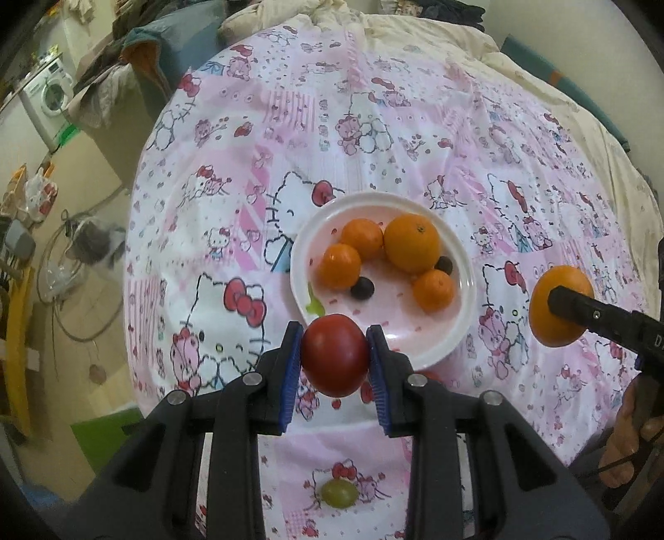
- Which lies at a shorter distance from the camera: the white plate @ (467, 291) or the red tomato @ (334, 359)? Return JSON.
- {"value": "red tomato"}
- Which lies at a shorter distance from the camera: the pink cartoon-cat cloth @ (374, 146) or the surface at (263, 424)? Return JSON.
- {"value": "surface at (263, 424)"}
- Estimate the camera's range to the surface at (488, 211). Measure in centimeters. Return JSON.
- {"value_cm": 30.9}
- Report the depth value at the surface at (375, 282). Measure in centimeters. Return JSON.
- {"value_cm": 26.8}
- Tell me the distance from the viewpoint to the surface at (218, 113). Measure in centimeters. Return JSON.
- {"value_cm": 31.0}
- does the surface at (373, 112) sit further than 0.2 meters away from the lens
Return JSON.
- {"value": true}
